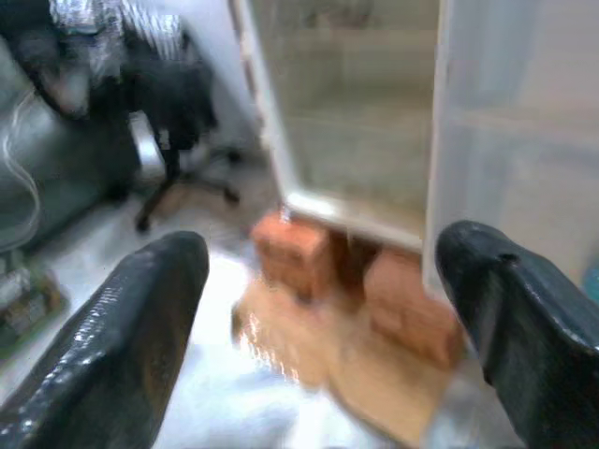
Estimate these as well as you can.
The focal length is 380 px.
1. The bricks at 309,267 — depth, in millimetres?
Looks like 959 mm.
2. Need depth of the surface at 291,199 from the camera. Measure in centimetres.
Estimated at 103.2 cm.
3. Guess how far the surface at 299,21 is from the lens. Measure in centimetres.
It's about 86.7 cm away.
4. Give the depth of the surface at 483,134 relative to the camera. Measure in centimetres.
Roughly 45.6 cm.
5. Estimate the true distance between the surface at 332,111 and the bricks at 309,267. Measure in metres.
My estimate is 0.398 m.
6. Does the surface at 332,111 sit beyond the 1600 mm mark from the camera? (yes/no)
no
